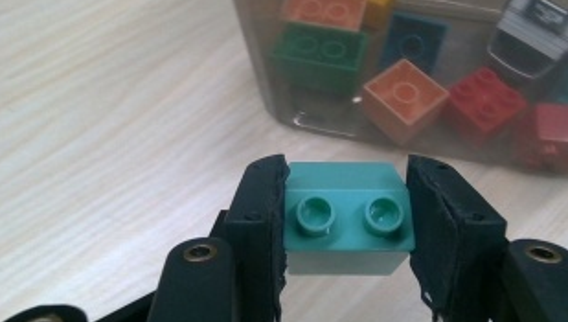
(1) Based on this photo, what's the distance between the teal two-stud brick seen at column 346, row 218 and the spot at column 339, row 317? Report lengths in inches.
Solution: 4.2 in
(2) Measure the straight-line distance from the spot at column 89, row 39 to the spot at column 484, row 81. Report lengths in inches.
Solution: 9.6 in
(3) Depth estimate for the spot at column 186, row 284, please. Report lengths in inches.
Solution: 2.5 in
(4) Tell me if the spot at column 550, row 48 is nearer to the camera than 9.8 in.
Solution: yes
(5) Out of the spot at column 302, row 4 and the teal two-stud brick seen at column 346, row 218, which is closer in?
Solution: the teal two-stud brick seen at column 346, row 218
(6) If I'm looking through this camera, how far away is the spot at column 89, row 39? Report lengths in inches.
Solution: 10.7 in
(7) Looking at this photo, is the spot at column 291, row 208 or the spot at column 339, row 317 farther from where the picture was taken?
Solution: the spot at column 339, row 317
